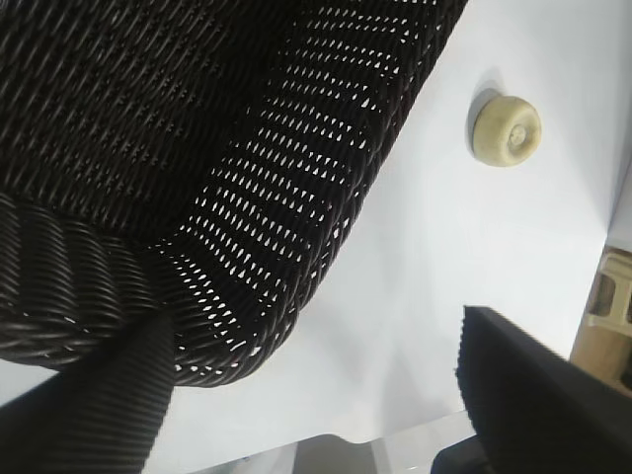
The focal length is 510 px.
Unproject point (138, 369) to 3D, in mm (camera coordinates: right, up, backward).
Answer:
(-32, -26, -90)

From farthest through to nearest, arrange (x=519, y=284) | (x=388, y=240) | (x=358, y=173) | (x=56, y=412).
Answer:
(x=519, y=284), (x=388, y=240), (x=358, y=173), (x=56, y=412)

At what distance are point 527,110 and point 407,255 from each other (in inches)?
6.79

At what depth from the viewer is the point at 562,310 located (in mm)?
710

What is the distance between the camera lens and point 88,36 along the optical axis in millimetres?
260

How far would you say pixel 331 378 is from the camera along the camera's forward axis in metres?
0.463

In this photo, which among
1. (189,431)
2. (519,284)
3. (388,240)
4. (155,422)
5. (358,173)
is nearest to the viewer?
(155,422)

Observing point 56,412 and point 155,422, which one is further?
point 155,422

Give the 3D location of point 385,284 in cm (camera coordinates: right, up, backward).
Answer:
(5.9, -5.8, -47.3)

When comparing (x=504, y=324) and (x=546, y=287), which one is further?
(x=546, y=287)

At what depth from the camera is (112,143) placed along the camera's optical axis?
27.9 cm

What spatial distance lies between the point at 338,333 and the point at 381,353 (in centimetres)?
6.9

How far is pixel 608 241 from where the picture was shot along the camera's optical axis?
2.470 feet

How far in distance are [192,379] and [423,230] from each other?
11.87 inches

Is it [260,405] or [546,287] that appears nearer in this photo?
[260,405]

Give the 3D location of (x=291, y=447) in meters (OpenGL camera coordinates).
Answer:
(-0.027, -0.201, -0.456)

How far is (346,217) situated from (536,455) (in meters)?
0.182

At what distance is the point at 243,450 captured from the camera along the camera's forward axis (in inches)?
16.57

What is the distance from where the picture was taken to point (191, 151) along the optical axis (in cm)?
30.7

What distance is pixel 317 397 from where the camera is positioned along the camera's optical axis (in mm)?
458

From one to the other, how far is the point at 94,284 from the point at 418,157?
11.90 inches

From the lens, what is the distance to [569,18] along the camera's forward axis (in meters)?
0.524

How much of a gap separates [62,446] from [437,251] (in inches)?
18.43
